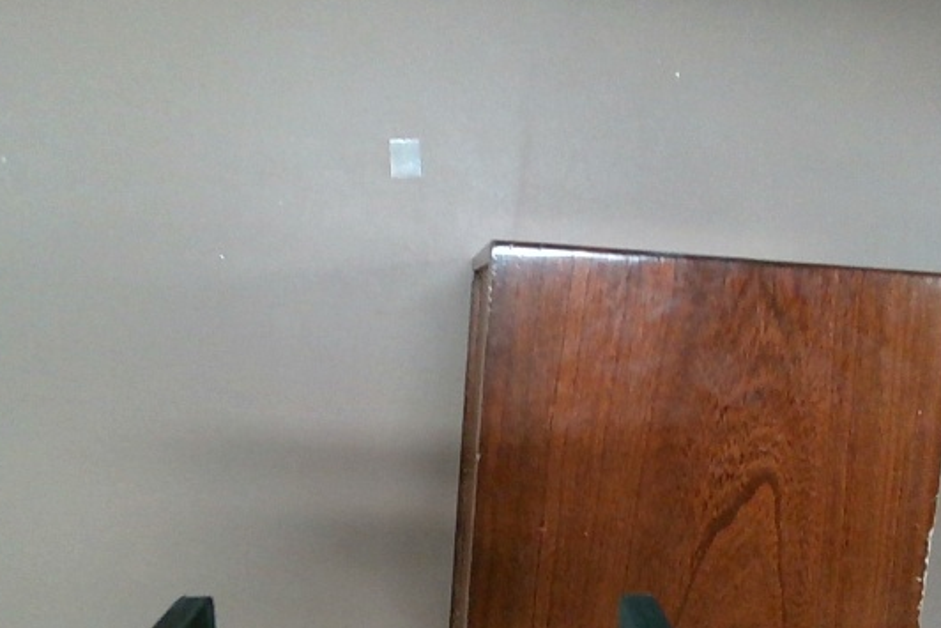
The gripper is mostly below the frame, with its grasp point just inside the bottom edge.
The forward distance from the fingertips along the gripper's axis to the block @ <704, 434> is 20 cm.
